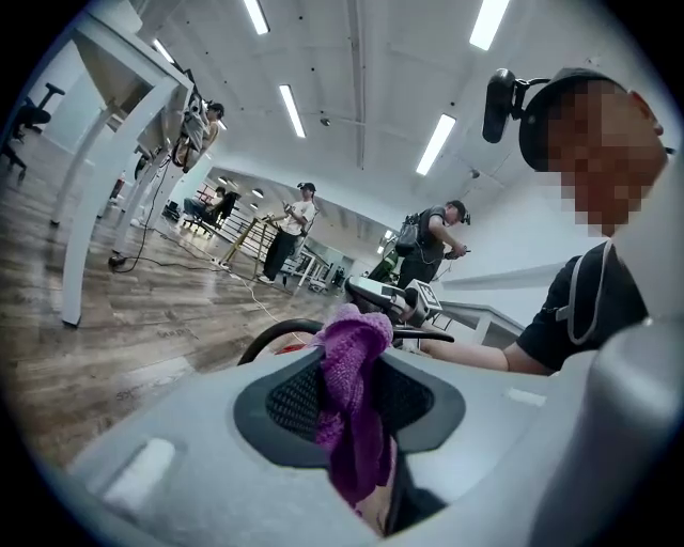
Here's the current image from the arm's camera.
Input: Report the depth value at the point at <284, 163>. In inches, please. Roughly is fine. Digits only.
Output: 159
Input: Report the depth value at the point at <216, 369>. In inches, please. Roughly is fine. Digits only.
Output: 17
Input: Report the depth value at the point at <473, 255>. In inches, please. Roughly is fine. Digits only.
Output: 90
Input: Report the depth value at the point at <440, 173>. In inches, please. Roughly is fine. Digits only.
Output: 100
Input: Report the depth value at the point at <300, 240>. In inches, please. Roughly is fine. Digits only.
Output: 90
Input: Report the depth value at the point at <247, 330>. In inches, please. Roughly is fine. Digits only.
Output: 31
